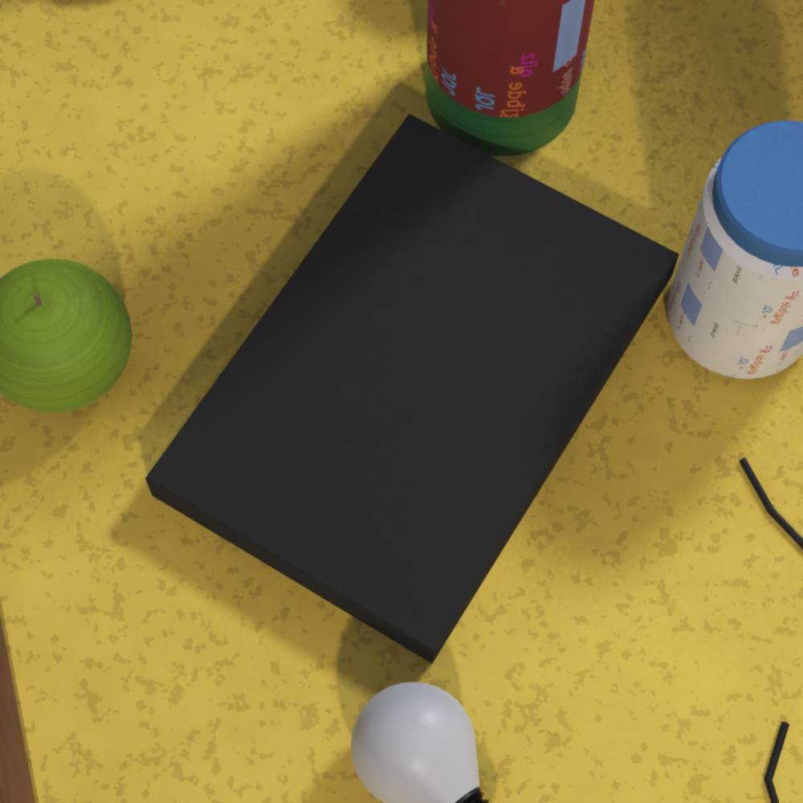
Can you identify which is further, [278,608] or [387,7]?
[387,7]

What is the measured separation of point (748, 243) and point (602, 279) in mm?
124

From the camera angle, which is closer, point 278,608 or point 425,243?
point 278,608

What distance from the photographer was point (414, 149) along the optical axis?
0.896m

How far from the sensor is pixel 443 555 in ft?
2.634

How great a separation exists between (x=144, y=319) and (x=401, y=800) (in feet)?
0.990

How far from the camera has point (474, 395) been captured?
0.837 meters

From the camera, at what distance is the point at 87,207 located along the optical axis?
2.992ft

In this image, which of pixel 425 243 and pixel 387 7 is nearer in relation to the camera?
pixel 425 243

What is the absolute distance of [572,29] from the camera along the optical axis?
835mm

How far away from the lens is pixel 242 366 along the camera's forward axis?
843 mm

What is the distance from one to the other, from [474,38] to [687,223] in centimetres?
16.8

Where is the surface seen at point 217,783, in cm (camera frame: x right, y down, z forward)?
(-8.9, 18.5, 78.5)

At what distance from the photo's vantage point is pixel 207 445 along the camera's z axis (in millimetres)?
826

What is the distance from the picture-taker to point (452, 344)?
848 millimetres

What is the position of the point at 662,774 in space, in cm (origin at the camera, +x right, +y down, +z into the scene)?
(12.7, 18.1, 78.7)

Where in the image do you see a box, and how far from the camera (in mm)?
(414, 384), 840 mm

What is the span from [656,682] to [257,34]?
17.41 inches
